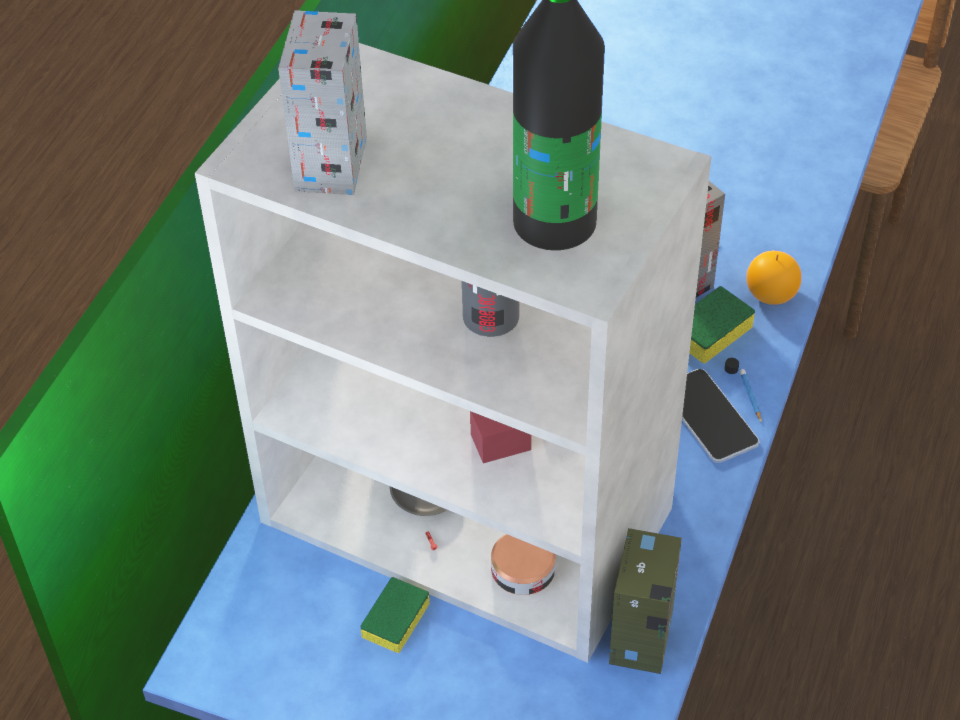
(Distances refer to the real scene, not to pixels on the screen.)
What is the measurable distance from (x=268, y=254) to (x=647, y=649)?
679 mm

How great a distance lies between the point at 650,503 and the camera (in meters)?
2.25

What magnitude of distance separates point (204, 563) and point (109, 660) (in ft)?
0.91

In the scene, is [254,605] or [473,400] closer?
[473,400]

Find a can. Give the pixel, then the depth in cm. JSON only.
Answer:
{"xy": [521, 566], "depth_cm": 227.6}

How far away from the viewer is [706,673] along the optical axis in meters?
3.27

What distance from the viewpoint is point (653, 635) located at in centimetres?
216.4

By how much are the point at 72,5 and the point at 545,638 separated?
2.93 meters

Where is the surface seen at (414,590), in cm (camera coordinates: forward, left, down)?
(228.3, 8.5, 30.0)

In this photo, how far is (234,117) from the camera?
91.00 inches

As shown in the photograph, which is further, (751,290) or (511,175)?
(751,290)

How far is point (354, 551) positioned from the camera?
7.672 feet

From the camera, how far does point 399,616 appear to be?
7.407 ft

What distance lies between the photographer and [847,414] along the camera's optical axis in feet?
12.03

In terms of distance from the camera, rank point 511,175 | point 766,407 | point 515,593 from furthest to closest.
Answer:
point 766,407
point 515,593
point 511,175

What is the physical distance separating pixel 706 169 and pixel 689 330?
0.871 feet

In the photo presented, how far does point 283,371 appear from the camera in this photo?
7.381ft

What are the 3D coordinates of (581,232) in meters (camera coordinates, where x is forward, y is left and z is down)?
(1.811, -0.105, -0.132)

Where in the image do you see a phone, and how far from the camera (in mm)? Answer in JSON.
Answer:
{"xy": [715, 419], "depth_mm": 2488}
